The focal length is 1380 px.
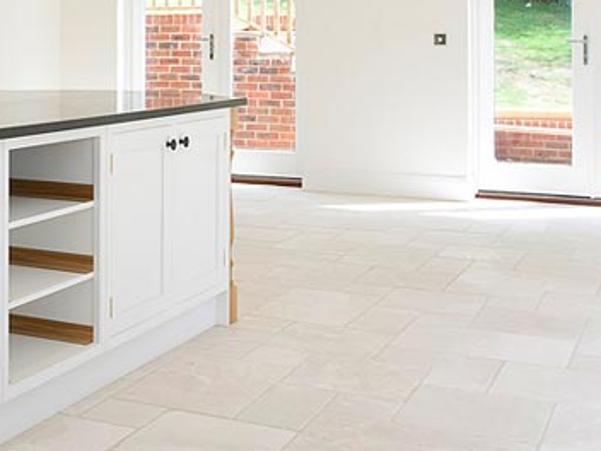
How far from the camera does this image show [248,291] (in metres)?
5.82

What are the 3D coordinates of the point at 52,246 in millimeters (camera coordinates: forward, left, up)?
(3999, 726, -61)

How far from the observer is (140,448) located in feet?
11.4

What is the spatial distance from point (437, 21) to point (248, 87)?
154cm

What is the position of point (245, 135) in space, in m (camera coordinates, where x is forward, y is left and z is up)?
(10.38, 0.42, 0.67)

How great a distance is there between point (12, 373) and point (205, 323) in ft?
4.91

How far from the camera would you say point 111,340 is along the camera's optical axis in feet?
13.1

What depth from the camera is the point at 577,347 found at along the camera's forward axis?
16.2 ft

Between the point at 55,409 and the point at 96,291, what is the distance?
0.36 metres

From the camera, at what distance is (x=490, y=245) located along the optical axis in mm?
7463

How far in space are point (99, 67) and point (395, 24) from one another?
2306mm

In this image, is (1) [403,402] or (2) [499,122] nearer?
(1) [403,402]

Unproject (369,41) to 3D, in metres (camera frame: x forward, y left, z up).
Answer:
(9.72, -0.44, 1.25)

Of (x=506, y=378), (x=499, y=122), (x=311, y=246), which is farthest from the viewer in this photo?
(x=499, y=122)

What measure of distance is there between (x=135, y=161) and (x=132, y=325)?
0.50 m

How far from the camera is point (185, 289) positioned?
15.0 feet

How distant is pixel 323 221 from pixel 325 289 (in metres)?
2.34

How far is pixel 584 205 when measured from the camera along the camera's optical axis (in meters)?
9.31

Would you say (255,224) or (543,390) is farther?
(255,224)

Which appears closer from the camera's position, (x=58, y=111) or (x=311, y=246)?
(x=58, y=111)

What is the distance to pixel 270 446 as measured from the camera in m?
3.55

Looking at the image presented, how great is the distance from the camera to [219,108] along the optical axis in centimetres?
482

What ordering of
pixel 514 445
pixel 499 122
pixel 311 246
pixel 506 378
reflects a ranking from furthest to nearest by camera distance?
pixel 499 122 → pixel 311 246 → pixel 506 378 → pixel 514 445
